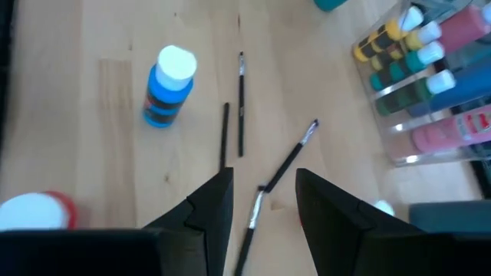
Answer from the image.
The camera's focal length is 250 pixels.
### Width of the blue white-capped bottle please.
~0.031 m

